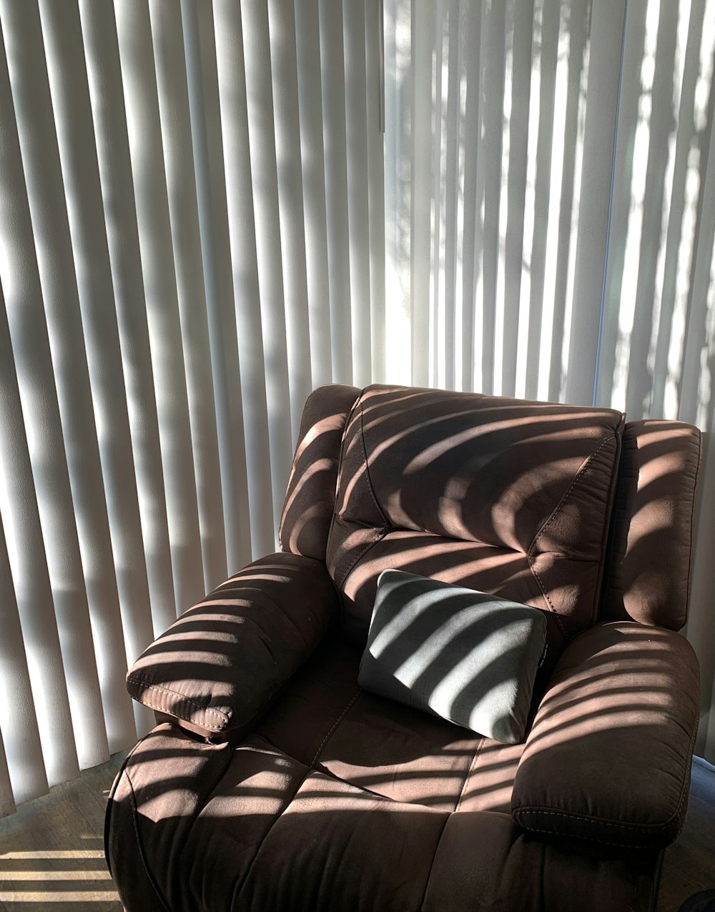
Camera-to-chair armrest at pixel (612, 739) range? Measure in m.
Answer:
1.94
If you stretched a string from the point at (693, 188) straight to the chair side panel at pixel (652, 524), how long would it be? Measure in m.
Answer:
0.77
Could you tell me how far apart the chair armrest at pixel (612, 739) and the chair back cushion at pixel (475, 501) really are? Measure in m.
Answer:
0.65
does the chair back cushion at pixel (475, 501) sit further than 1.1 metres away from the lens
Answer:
Yes
